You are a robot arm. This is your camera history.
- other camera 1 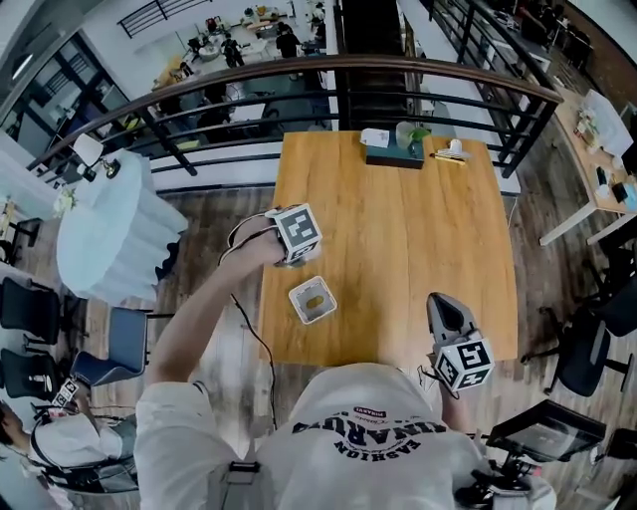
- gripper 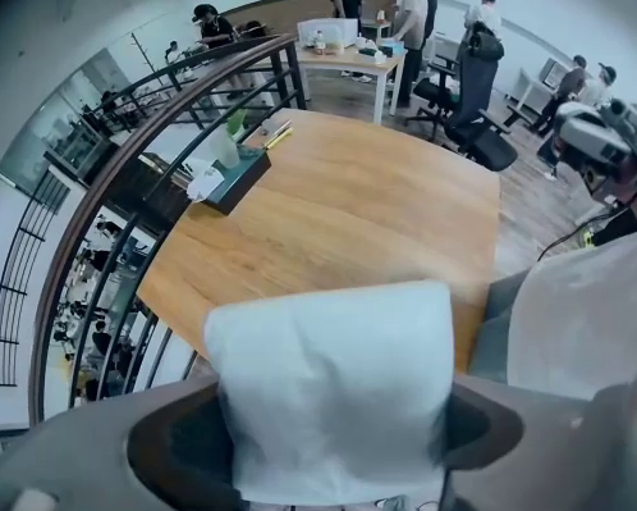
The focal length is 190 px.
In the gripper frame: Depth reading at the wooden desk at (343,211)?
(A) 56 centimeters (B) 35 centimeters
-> A
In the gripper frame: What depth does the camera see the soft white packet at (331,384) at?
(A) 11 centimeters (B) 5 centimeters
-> B
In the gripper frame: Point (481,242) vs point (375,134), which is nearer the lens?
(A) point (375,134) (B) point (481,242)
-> B
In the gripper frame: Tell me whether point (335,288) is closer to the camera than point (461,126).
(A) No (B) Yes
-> B
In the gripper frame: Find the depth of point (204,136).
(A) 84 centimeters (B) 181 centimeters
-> A
